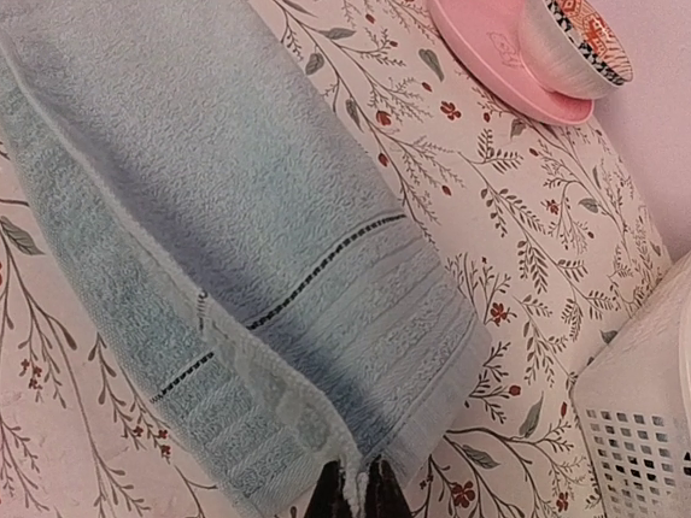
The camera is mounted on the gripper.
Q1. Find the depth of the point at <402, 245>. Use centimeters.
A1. 20.0 centimeters.

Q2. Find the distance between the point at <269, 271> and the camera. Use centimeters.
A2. 17.4 centimeters.

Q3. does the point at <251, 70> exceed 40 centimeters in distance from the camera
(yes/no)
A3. No.

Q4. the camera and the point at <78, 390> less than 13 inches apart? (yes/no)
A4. Yes.

